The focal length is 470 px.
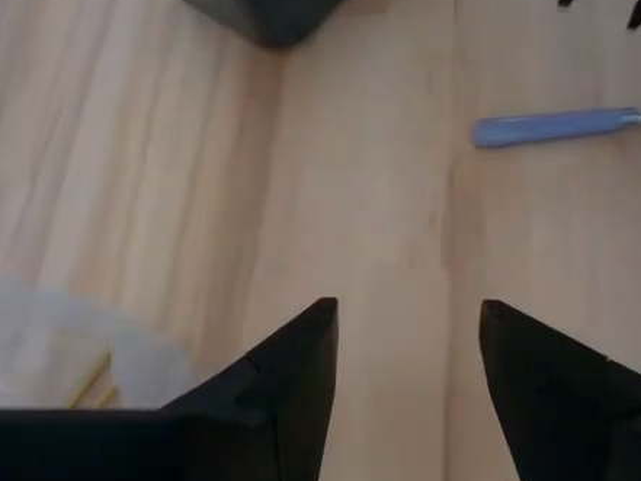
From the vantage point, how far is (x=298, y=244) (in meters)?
0.275

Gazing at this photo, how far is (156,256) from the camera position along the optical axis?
0.957 feet

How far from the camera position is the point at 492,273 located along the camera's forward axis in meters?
0.246

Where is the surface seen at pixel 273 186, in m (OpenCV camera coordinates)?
(-0.027, -0.032, 0.290)

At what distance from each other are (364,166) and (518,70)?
11.4 centimetres

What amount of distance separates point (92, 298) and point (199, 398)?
25.7 centimetres

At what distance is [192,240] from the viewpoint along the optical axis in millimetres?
290

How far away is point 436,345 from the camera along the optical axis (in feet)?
0.791

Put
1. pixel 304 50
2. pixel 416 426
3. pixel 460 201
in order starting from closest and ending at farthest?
pixel 416 426, pixel 460 201, pixel 304 50

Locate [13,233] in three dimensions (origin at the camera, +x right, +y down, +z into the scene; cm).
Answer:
(-19.2, -0.4, 31.8)

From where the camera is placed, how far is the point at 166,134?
31.9 cm

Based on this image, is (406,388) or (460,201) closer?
(406,388)

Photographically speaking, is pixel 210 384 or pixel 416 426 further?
pixel 416 426

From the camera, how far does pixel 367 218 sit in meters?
0.271

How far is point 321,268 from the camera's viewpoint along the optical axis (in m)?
0.268

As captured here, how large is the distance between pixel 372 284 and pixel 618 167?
154 millimetres

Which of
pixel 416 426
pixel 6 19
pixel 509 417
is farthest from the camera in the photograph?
pixel 6 19

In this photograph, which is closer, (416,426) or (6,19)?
(416,426)

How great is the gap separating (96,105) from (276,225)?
0.532 feet

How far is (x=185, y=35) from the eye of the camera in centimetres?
34.3

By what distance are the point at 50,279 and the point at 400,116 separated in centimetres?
23.4

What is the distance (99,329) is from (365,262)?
0.518ft

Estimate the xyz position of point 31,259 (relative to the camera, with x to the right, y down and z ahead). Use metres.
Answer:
(-0.177, 0.012, 0.309)
